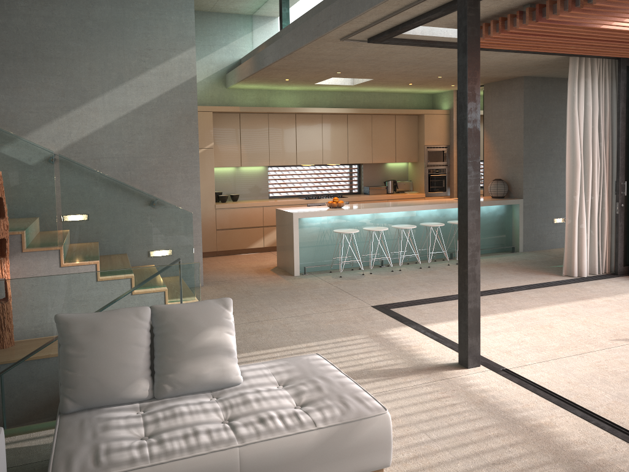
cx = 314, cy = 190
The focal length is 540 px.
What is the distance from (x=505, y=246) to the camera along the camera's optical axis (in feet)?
30.4

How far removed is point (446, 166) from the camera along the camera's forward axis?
11.0 m

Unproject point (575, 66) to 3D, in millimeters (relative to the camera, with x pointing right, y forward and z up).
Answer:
(3429, 7138, 1634)

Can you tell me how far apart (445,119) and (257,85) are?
394cm

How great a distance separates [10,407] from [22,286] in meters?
0.75

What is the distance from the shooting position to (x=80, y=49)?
652 centimetres

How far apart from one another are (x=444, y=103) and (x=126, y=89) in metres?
6.66

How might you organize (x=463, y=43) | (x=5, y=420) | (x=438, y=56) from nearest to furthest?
1. (x=5, y=420)
2. (x=463, y=43)
3. (x=438, y=56)

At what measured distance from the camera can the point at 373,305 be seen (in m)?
6.13

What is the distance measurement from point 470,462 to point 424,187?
26.7 ft

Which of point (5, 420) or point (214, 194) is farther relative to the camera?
point (214, 194)

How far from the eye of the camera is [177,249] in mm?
5761

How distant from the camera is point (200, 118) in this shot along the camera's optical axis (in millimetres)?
9108

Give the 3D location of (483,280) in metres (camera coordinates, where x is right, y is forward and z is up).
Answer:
(2.25, 7.20, -1.20)

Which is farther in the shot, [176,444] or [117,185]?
[117,185]

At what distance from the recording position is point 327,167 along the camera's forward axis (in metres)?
10.9

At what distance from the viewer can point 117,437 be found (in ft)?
8.30

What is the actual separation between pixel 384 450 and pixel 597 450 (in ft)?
4.27

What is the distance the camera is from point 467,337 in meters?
4.25

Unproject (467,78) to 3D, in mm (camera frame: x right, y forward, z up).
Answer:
(1158, 4120, 850)

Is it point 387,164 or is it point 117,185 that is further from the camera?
point 387,164

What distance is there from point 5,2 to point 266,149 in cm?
469

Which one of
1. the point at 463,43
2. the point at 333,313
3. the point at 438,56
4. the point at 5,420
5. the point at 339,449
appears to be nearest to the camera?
the point at 339,449
